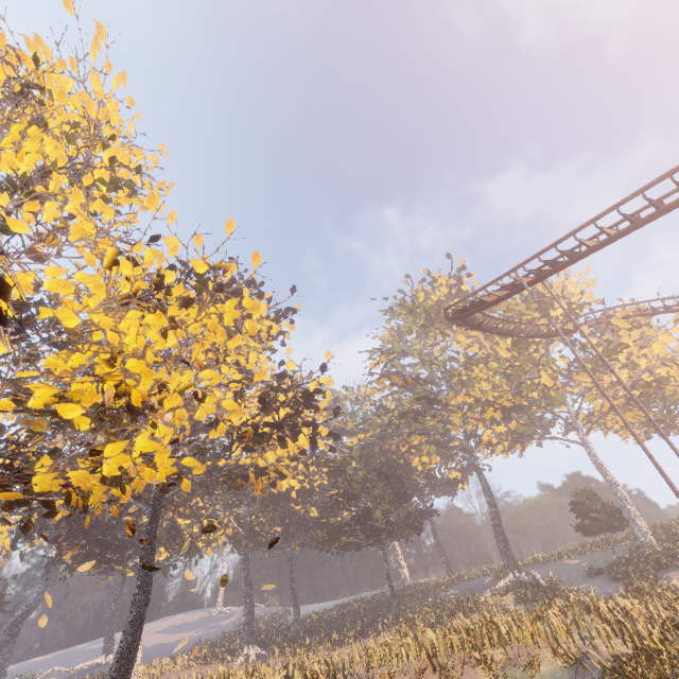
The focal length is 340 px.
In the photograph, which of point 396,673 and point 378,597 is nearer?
point 396,673

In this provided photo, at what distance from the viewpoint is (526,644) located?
1494 cm

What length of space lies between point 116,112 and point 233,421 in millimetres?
18746

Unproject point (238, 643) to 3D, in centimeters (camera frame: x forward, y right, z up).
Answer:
(3950, -1179, -3536)

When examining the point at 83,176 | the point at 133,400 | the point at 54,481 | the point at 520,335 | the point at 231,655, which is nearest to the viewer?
the point at 133,400

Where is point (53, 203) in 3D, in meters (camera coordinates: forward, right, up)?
(9.95, -8.38, 4.00)

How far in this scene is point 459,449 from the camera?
52.6m

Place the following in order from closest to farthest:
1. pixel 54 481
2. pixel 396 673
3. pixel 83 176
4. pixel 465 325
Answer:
pixel 54 481 < pixel 83 176 < pixel 396 673 < pixel 465 325

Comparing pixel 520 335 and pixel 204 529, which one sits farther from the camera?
pixel 520 335

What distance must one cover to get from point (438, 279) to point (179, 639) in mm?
75711

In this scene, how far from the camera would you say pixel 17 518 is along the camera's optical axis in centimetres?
4034

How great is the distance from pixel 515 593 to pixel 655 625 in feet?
80.9

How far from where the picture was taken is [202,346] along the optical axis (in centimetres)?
1129

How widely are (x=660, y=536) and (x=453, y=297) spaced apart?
118 feet

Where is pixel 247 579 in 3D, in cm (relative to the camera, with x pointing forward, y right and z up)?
(4138, -1118, -2929)

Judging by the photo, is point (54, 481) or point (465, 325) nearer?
point (54, 481)

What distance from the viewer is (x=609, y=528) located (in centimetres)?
3259

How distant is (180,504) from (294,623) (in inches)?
849

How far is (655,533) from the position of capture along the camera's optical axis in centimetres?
3734

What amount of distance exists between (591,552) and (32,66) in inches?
2261

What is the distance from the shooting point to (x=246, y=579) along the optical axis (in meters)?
41.4

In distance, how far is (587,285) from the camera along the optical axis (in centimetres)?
4800

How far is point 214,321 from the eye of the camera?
10.7m
